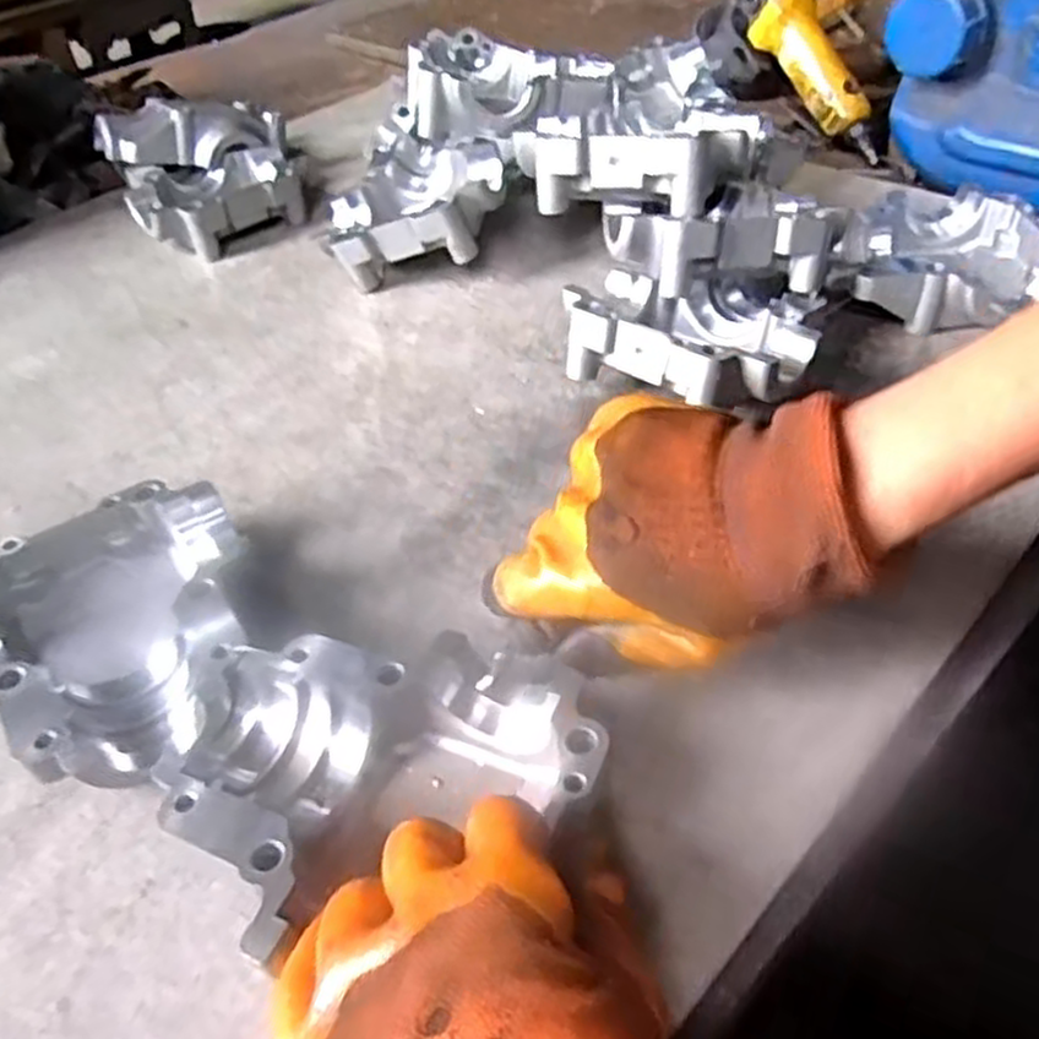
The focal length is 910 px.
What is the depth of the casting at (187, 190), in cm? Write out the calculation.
Endpoints: (95, 145), (287, 145)
Physical size ≈ 15.9 cm
Size in the image = 287 − 95 = 192 px
Distance = focal length × physical size ÷ size in the image = 910 × 15.9 ÷ 192 = 75.4 cm
